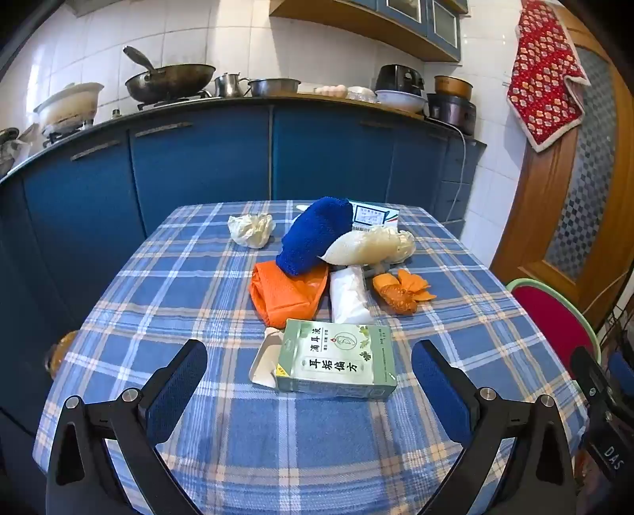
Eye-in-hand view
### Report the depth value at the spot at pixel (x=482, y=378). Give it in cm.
Approximately 16.5 centimeters

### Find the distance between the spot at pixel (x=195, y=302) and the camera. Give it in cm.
Approximately 24.1 centimeters

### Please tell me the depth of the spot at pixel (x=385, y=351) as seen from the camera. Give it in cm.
Approximately 17.0 centimeters

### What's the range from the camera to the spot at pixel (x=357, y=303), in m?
Approximately 0.214 meters

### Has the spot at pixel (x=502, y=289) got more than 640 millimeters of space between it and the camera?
No

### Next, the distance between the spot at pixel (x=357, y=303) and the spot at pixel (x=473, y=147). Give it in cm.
Approximately 137.0 centimeters

